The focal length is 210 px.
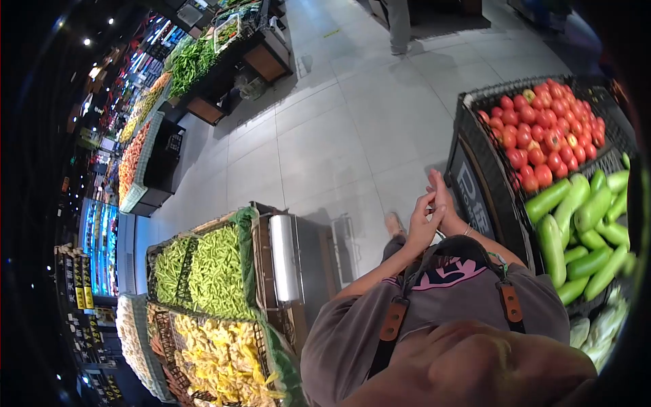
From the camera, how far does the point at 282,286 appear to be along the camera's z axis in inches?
31.07

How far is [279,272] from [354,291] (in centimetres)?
49.1

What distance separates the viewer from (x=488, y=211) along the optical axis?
64.1cm

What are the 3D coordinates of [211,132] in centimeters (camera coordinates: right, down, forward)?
(-191.1, -125.2, 292.3)

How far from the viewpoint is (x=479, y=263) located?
0.834 feet

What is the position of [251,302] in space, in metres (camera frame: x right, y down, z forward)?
(-0.308, 0.392, 0.757)

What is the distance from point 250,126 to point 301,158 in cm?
103.0

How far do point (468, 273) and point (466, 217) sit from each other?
3.269 feet

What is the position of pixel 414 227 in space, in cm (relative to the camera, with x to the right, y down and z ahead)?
(17.4, 3.9, 38.8)

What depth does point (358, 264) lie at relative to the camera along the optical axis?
1477mm

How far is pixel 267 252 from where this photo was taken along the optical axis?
85.4 centimetres

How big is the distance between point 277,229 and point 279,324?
0.438 meters

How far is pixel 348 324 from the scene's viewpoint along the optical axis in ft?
0.798

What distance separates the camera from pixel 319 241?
1.370 m

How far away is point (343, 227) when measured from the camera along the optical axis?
1615 millimetres

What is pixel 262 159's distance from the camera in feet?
7.131

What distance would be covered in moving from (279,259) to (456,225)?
26.37 inches
